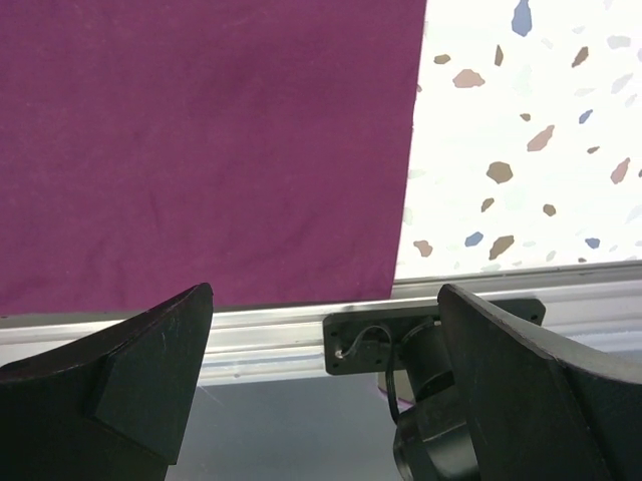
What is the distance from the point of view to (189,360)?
0.12 m

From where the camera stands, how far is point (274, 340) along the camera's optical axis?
0.36 m

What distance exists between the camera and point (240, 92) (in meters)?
0.24

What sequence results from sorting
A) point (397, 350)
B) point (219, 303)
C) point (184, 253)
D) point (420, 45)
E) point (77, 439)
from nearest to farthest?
point (77, 439) → point (420, 45) → point (184, 253) → point (219, 303) → point (397, 350)

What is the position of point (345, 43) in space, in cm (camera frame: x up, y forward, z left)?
(12.1, 23.3, -1.0)

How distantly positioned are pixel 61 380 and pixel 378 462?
48.3 centimetres

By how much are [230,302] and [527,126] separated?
26.1 centimetres

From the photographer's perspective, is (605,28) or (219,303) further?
(219,303)

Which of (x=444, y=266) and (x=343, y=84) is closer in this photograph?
(x=343, y=84)

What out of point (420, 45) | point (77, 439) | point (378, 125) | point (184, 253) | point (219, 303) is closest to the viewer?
point (77, 439)

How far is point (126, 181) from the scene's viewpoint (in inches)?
10.52

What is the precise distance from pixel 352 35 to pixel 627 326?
1.222ft

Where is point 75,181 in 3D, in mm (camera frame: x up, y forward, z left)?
(44, 265, 172)

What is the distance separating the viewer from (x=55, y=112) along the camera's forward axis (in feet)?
0.79

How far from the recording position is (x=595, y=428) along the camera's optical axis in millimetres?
63

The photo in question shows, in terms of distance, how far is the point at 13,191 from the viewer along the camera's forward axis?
0.27 m

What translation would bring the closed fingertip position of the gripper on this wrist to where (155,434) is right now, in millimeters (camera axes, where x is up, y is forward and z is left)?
(-30, -49, 43)

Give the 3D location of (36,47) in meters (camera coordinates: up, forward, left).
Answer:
(0.113, 0.222, 0.166)

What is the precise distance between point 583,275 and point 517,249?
7.5cm

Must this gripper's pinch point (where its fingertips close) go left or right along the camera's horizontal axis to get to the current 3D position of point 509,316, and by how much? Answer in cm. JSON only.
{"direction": "right", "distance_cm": 5.1}

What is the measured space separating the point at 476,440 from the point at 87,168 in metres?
0.27

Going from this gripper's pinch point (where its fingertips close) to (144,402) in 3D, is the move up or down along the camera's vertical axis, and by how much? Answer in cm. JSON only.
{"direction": "down", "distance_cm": 2.0}

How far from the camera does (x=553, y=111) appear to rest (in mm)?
266

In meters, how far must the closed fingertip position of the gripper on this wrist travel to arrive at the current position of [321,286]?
0.18

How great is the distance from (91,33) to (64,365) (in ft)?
0.73

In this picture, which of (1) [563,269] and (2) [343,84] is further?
(1) [563,269]

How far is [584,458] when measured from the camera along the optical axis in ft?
0.22
